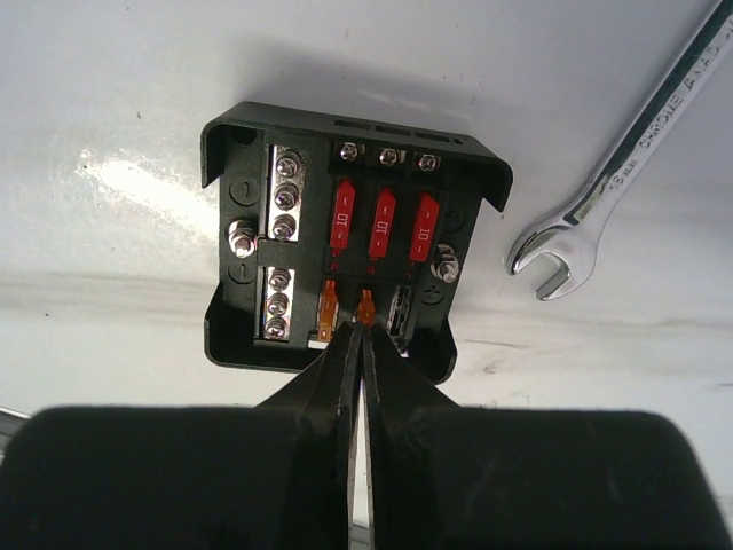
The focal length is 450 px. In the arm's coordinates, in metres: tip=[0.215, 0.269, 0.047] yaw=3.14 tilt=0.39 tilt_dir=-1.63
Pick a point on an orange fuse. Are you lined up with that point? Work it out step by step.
Orange fuse: pixel (367, 304)
Where the gripper would land: (352, 317)
Offset right in the image ≈ 0.005 m
Offset up in the image ≈ 0.006 m
Image right, in the arm's axes = (cos(yaw), sin(yaw)) = (cos(3.14), sin(3.14)) = (-1.000, 0.002)
Image up, in the arm's axes = (-sin(yaw), cos(yaw)) = (-0.002, -1.000)
Move = offset right · image right + offset up · image up = 0.005 · (-1.000, 0.002) + 0.006 · (-0.002, -1.000) = (-0.005, -0.006) m
Target = tip + move = (0.215, 0.269) + (-0.005, -0.006) = (0.210, 0.263) m
Length of the move = √((-0.005)² + (-0.006)²) = 0.008 m
Lined up (within 0.02 m)? 0.008 < 0.02, so yes
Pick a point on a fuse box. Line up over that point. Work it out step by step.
Fuse box: pixel (229, 160)
Where the gripper would land: (352, 317)
Offset right in the image ≈ -0.037 m
Offset up in the image ≈ 0.054 m
Image right, in the arm's axes = (cos(yaw), sin(yaw)) = (cos(3.14), sin(3.14)) = (-1.000, 0.002)
Image up, in the arm's axes = (-sin(yaw), cos(yaw)) = (-0.002, -1.000)
Move = offset right · image right + offset up · image up = -0.037 · (-1.000, 0.002) + 0.054 · (-0.002, -1.000) = (0.037, -0.054) m
Target = tip + move = (0.215, 0.269) + (0.037, -0.054) = (0.252, 0.215) m
Length of the move = √(0.037² + (-0.054)²) = 0.065 m
Lined up before the move (within 0.02 m)? 0.065 ≥ 0.02, so no
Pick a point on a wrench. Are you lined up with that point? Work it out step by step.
Wrench: pixel (641, 136)
Where the gripper would land: (352, 317)
Offset right in the image ≈ 0.102 m
Offset up in the image ≈ 0.056 m
Image right, in the arm's axes = (cos(yaw), sin(yaw)) = (cos(3.14), sin(3.14)) = (-1.000, 0.002)
Image up, in the arm's axes = (-sin(yaw), cos(yaw)) = (-0.002, -1.000)
Move = offset right · image right + offset up · image up = 0.102 · (-1.000, 0.002) + 0.056 · (-0.002, -1.000) = (-0.102, -0.056) m
Target = tip + move = (0.215, 0.269) + (-0.102, -0.056) = (0.113, 0.213) m
Length of the move = √((-0.102)² + (-0.056)²) = 0.116 m
Lined up (within 0.02 m)? 0.116 ≥ 0.02, so no
